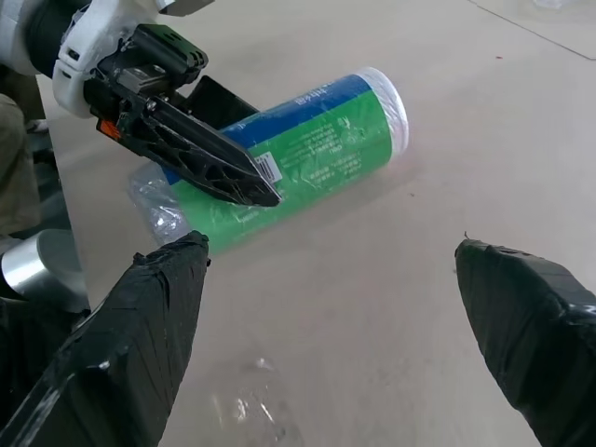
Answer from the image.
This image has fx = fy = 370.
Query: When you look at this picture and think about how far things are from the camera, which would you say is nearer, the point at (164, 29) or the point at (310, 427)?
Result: the point at (310, 427)
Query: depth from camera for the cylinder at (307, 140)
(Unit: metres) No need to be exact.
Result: about 0.19 metres
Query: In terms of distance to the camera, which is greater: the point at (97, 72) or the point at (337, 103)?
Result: the point at (337, 103)
